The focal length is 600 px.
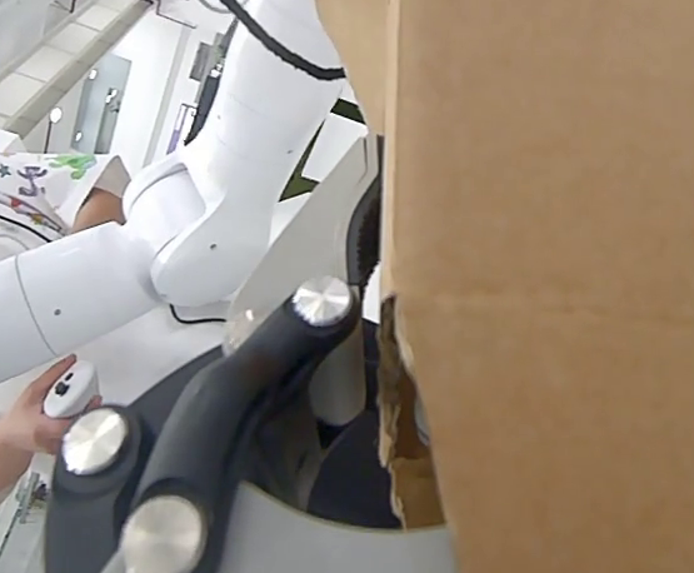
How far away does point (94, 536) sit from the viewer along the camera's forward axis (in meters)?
0.072

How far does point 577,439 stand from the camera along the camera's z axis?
0.060m

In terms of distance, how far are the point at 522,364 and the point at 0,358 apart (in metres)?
0.545

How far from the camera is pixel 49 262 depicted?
52.3cm

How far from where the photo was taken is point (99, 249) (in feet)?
1.718

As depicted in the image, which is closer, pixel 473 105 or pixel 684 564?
pixel 684 564

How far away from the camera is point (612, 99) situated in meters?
0.083

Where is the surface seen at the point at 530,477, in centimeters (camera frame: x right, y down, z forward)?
(1.7, 1.8, 6.0)

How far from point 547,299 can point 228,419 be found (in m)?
0.040

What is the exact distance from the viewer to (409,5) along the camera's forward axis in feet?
0.301

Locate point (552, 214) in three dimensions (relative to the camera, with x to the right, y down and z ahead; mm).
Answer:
(26, -9, 73)

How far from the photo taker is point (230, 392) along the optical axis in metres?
0.079

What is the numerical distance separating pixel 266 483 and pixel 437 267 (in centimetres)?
3.2

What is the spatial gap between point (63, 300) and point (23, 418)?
1.208 ft

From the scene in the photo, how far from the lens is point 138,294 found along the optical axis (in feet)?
1.748

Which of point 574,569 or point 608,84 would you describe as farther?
point 608,84

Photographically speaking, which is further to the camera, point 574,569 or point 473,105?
point 473,105

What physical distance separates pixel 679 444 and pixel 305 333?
0.046 m

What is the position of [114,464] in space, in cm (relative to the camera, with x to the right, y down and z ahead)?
(-2.7, 2.0, 7.7)

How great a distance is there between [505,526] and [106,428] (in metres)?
0.049

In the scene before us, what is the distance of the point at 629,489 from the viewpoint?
0.059m
